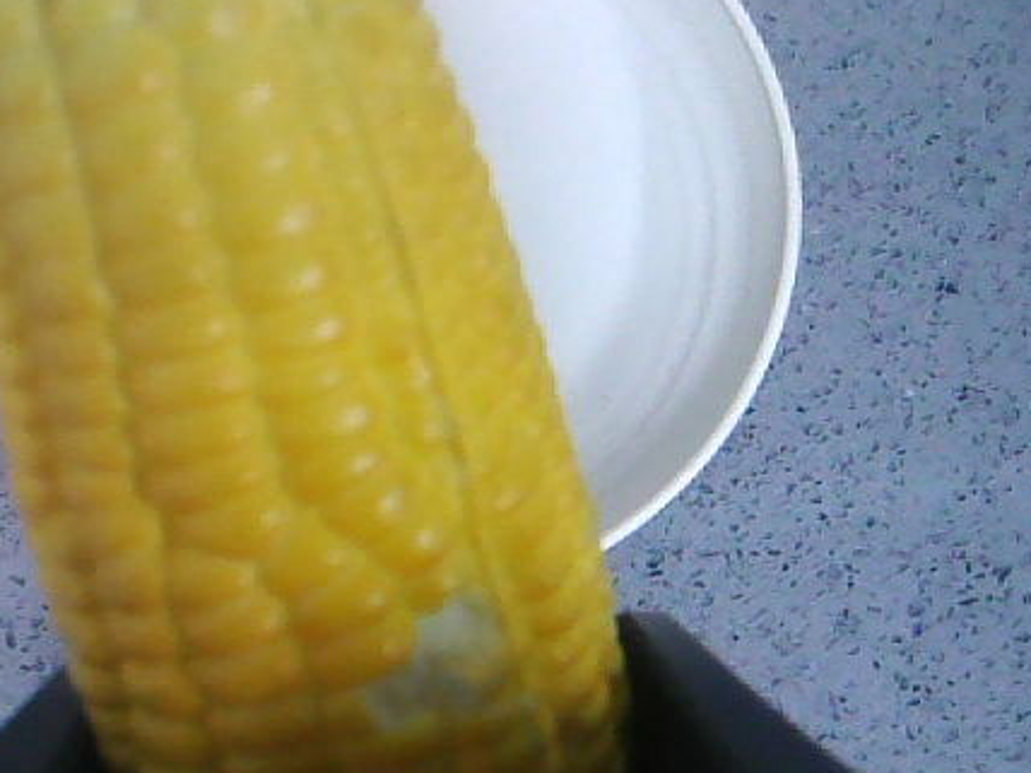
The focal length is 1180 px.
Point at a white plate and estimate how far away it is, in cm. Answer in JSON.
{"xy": [605, 54], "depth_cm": 29.7}
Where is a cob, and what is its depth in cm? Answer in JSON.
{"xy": [304, 506], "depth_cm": 8.4}
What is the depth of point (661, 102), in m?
0.292
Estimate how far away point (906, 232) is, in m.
0.295
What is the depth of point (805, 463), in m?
0.284
